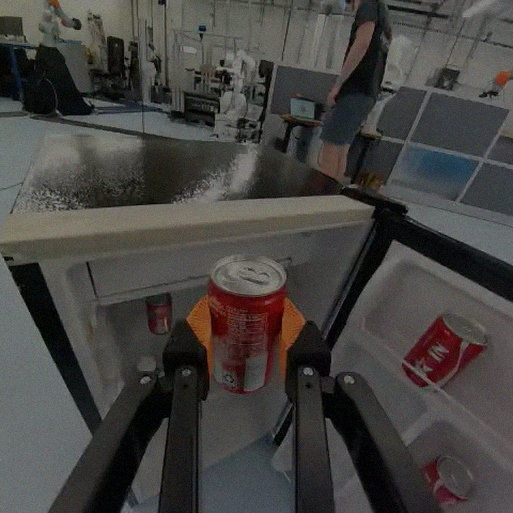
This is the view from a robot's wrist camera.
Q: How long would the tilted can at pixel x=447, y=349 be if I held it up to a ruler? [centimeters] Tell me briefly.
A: 10.7 centimeters, roughly.
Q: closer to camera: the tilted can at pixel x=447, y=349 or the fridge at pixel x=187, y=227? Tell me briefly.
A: The fridge is closer to the camera.
